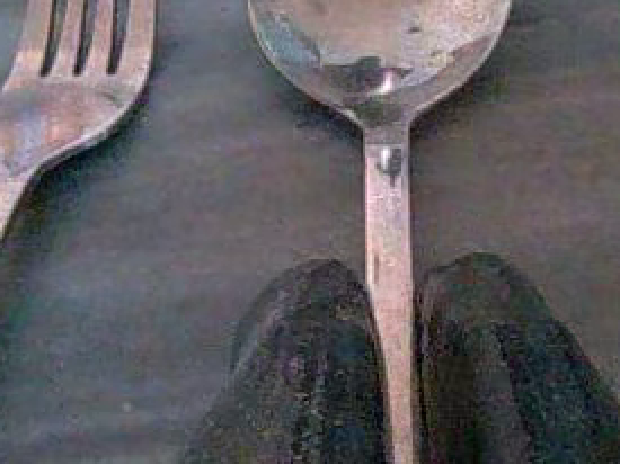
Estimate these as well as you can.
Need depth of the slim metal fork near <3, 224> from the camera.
11.7 centimeters

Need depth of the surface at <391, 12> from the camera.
13.4 centimeters

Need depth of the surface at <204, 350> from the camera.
10.5 centimeters

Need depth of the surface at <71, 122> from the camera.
13.0 centimeters

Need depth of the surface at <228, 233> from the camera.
11.7 centimeters

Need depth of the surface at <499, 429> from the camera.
7.0 centimeters

